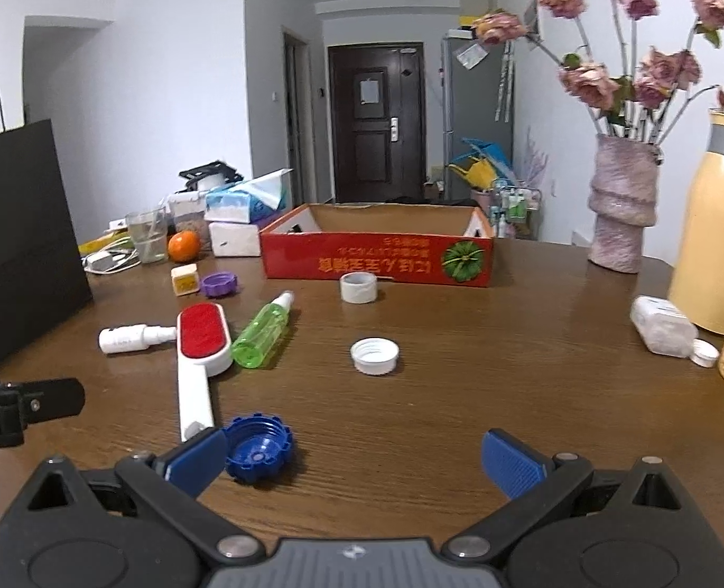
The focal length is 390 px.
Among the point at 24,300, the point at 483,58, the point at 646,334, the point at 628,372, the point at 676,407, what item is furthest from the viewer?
the point at 483,58

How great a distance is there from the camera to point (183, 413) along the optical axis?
273mm

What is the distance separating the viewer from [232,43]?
2452 mm

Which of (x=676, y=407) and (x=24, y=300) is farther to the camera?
(x=24, y=300)

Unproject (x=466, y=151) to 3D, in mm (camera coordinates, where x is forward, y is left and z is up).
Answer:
(2908, -823, 1144)

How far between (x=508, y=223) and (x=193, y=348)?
81.38 inches

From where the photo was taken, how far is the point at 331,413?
0.302 m

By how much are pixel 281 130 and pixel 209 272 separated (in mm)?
3176

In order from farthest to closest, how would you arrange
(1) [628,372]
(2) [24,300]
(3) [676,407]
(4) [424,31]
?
(4) [424,31], (2) [24,300], (1) [628,372], (3) [676,407]

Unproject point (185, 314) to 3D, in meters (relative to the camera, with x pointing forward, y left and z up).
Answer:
(0.418, 0.200, -0.020)

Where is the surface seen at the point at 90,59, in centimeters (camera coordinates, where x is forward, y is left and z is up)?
(256.1, 251.1, 232.9)

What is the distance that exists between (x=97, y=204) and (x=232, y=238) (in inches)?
138.02

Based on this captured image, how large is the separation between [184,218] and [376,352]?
1.868 feet

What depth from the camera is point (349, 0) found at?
377.3 centimetres

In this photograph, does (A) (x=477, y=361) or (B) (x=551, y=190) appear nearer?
(A) (x=477, y=361)

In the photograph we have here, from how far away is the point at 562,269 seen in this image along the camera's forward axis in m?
0.605

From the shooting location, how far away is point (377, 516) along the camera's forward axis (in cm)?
21.1

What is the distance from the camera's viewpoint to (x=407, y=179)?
481.4cm

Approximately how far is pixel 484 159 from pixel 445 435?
8.960ft

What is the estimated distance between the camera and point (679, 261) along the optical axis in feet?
1.476

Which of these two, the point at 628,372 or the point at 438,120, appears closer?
the point at 628,372

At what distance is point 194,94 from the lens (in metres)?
2.644

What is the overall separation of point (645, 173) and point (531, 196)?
5.265 feet
